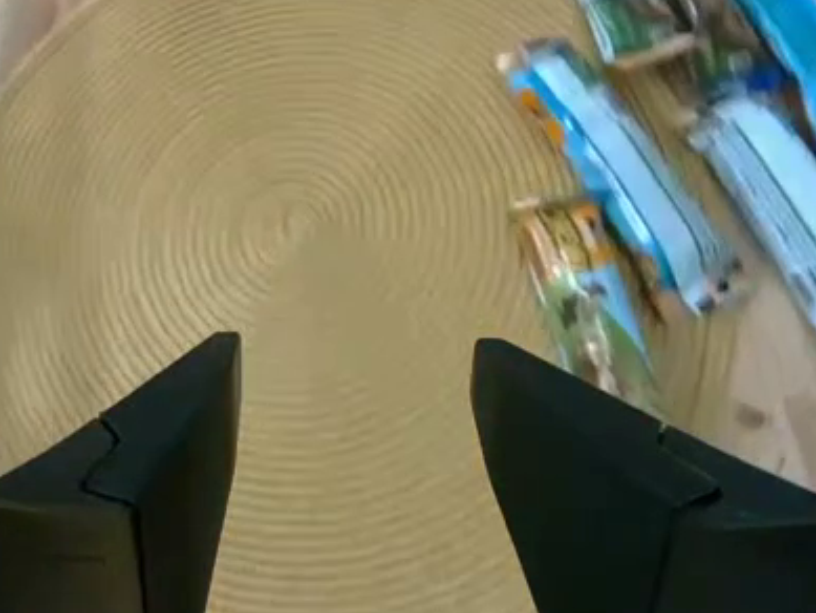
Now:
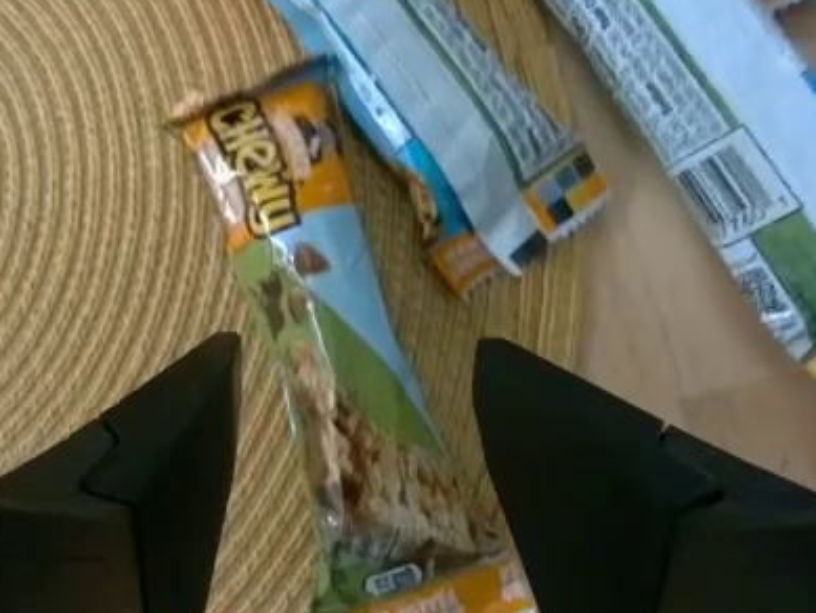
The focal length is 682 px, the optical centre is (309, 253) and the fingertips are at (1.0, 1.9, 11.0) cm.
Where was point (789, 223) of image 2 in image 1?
out of view
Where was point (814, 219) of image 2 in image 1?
out of view
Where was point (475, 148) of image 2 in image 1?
[683, 247]
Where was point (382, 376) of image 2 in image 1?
[634, 353]
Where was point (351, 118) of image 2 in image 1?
[612, 223]
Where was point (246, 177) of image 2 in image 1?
[560, 244]
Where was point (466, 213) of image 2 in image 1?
[675, 279]
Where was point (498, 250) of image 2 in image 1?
[689, 302]
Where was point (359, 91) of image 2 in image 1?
[624, 210]
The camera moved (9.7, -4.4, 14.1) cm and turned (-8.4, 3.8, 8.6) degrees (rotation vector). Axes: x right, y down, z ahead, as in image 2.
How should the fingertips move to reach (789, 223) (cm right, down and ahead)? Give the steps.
Match in image 1: out of view, so can't triangulate
Estimated depth ≈ 13.6 cm
Right of the camera = (x - centre x) × depth / focal length = (789 - 309) × 13.6 / 682 = 9.6 cm
Down from the camera = (y - centre y) × depth / focal length = (223 - 253) × 13.6 / 682 = -0.6 cm
From the fingertips = (right, down, depth) - fingertips = (9.6, -0.6, 13.6) - (1.0, 1.9, 11.0) = (8.6, -2.5, 2.6) cm
Between the fingers? no
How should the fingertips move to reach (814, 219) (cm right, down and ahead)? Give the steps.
Match in image 1: out of view, so can't triangulate
Estimated depth ≈ 13.5 cm
Right of the camera = (x - centre x) × depth / focal length = (814 - 309) × 13.5 / 682 = 10.0 cm
Down from the camera = (y - centre y) × depth / focal length = (219 - 253) × 13.5 / 682 = -0.7 cm
From the fingertips = (right, down, depth) - fingertips = (10.0, -0.7, 13.5) - (1.0, 1.9, 11.0) = (9.0, -2.6, 2.5) cm
Between the fingers? no
